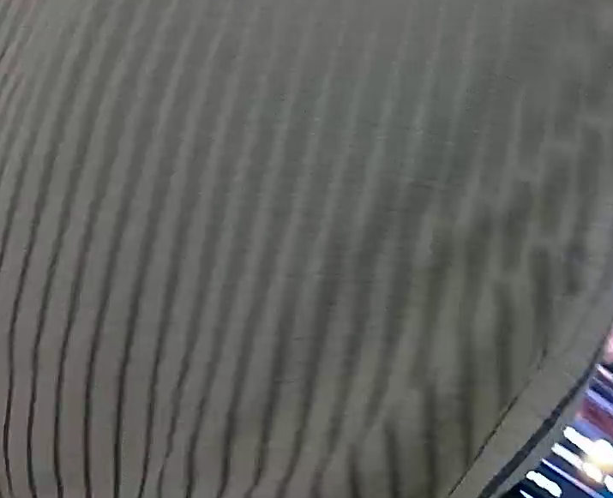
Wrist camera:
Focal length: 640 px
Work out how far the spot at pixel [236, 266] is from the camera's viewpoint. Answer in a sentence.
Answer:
The camera sees the spot at pixel [236, 266] at a depth of 0.216 meters.
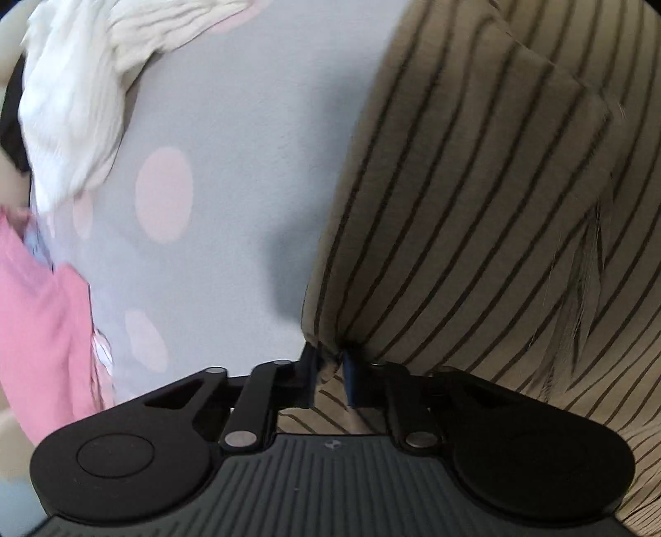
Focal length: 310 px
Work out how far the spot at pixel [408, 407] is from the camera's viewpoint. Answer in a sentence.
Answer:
The camera sees the spot at pixel [408, 407] at a depth of 0.074 meters.
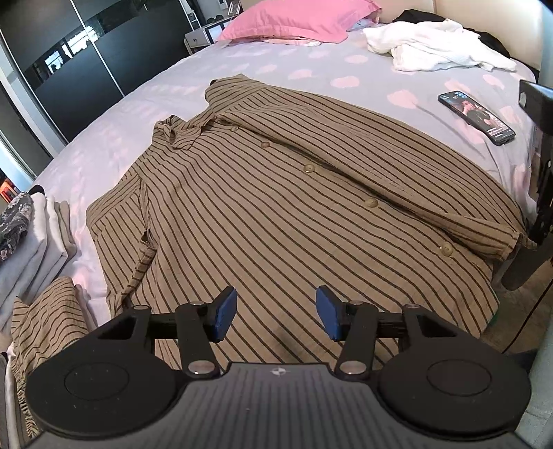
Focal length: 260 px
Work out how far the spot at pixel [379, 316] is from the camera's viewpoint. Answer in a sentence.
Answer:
The camera sees the spot at pixel [379, 316] at a depth of 0.093 meters.
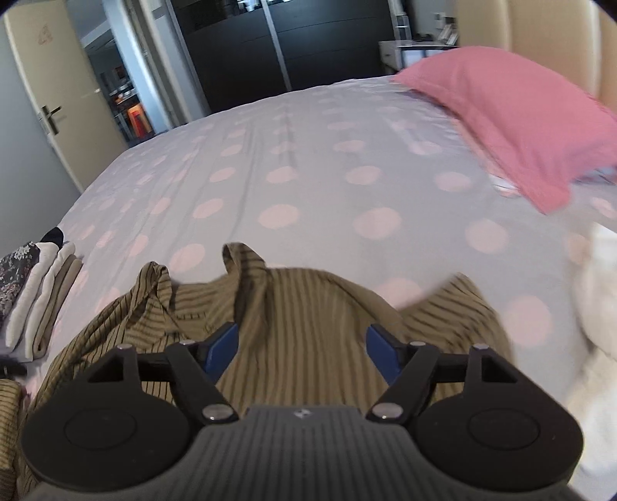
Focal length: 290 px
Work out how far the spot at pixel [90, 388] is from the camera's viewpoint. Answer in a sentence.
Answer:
The camera sees the spot at pixel [90, 388] at a depth of 0.054 meters.
